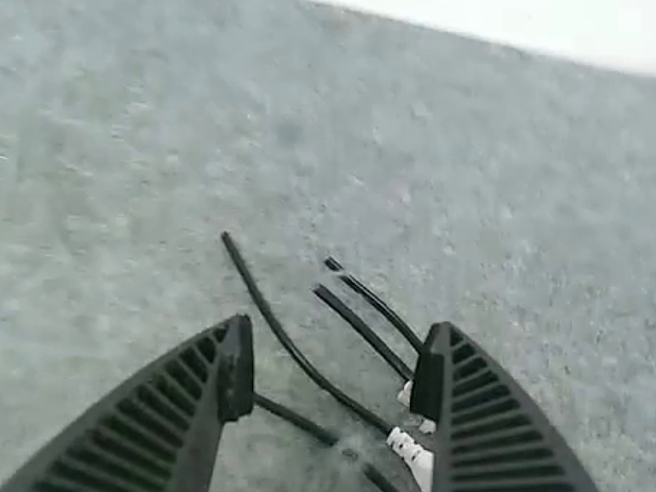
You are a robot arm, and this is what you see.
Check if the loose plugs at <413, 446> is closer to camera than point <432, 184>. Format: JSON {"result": true}
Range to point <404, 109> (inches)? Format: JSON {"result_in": 16.8}
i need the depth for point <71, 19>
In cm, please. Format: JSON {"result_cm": 37.4}
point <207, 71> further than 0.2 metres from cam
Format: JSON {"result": true}
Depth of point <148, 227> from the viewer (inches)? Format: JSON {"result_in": 12.4}
